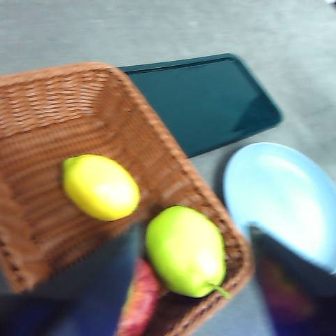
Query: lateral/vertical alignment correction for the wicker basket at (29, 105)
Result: Left: 0.178 m; up: 0.015 m
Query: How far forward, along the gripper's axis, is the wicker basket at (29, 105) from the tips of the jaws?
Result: 0.231 m
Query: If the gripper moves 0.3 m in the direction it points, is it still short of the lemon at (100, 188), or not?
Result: No
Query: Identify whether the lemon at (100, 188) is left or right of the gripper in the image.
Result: Left
